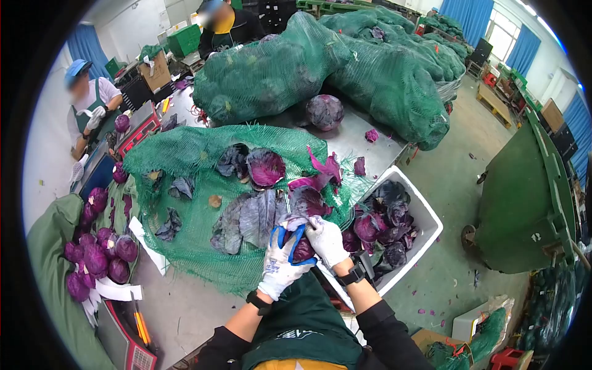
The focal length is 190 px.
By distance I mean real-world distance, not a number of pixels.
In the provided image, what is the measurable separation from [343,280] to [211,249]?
1.250 ft

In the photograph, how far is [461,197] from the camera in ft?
4.976

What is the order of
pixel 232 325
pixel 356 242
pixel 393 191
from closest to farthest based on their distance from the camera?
pixel 232 325
pixel 356 242
pixel 393 191

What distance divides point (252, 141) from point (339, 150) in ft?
0.965

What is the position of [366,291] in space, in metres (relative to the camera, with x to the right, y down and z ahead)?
(0.116, 0.208, 0.358)

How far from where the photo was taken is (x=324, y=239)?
1.251 ft

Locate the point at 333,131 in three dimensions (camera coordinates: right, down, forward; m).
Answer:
(0.081, -0.242, 0.696)

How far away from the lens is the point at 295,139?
57.5cm

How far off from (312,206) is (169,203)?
20.23 inches

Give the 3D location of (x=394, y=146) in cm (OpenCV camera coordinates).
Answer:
(31.6, -18.4, 66.8)

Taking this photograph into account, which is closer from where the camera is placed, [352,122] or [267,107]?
[267,107]

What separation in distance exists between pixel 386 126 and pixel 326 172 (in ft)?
1.272

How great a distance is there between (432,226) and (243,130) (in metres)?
0.928

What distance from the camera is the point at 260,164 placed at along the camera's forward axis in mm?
584

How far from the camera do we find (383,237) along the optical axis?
74.4 cm

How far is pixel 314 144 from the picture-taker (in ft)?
1.946

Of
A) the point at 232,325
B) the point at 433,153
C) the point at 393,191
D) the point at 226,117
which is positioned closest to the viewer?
the point at 232,325

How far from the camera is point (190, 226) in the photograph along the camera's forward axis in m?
0.464

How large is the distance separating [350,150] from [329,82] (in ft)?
1.096

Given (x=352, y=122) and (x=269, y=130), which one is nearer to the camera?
(x=269, y=130)

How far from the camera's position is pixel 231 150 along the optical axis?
0.555 metres

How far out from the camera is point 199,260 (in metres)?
0.398

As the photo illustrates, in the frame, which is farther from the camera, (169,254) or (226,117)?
(226,117)
